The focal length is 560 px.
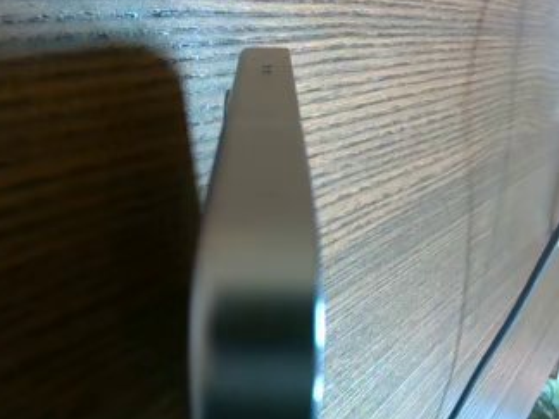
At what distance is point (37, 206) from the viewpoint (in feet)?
0.25

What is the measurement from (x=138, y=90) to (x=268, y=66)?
0.02 m

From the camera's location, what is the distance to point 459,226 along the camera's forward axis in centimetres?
23.8

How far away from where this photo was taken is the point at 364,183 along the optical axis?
0.514ft

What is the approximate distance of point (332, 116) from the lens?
5.27 inches

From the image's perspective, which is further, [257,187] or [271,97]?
[271,97]

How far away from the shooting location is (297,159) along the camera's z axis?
0.221 ft

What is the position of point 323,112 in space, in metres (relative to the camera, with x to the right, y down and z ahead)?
(0.010, -0.022, 0.131)

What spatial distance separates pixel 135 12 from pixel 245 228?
1.79 inches

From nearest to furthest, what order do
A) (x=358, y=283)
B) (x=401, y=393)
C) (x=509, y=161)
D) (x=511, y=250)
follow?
(x=358, y=283)
(x=401, y=393)
(x=509, y=161)
(x=511, y=250)

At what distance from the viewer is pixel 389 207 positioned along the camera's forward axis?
6.85 inches

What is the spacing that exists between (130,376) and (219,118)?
0.05 meters

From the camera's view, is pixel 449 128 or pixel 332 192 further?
pixel 449 128

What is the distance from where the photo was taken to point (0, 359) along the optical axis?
0.248 ft

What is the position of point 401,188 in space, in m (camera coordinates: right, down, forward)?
(0.038, -0.006, 0.178)

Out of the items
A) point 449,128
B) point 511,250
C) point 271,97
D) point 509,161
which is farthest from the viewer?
point 511,250

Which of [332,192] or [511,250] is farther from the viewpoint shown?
[511,250]

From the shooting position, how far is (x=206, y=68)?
9.7cm

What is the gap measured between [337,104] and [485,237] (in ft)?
0.57

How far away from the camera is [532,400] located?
0.68 metres

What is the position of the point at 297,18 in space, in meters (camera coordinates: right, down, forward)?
(0.003, -0.038, 0.115)

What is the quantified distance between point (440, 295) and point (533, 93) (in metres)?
0.12

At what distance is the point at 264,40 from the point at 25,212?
57mm
